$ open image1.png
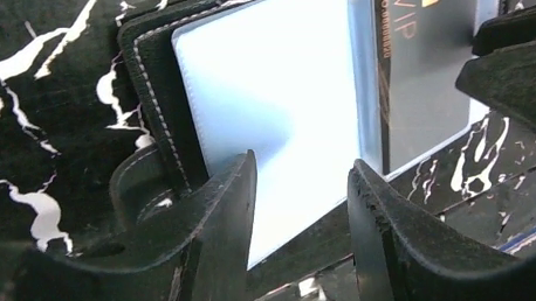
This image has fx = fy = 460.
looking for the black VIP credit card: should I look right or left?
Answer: right
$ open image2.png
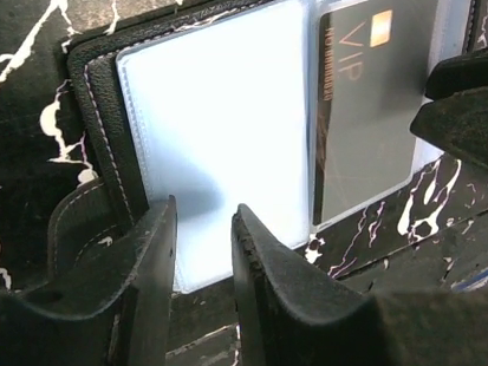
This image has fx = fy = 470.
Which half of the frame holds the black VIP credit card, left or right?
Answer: right
